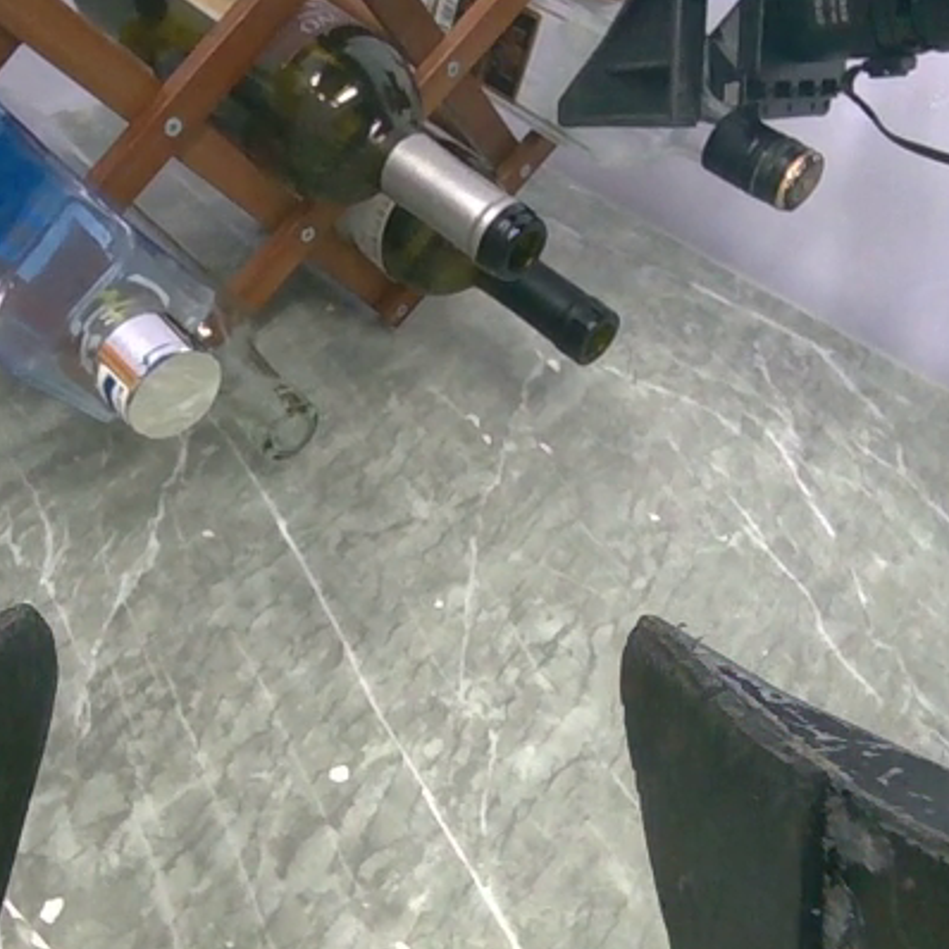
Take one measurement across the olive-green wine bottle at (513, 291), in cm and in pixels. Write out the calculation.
Actual size ≈ 14.8 cm
Opposite edges: (346, 215), (614, 338)
Size in the image = √((614 - 346)² + (338 - 215)²) = 295 px
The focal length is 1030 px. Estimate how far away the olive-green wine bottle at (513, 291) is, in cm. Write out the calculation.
Distance from the camera = focal length × actual size / size in the image = 1030 × 14.8 / 295 = 51.7 cm
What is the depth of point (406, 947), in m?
0.350
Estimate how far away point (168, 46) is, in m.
0.473
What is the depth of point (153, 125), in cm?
40.3
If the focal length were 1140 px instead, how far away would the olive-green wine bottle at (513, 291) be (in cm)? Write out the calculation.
Distance from the camera = focal length × actual size / size in the image = 1140 × 14.8 / 295 = 57.2 cm
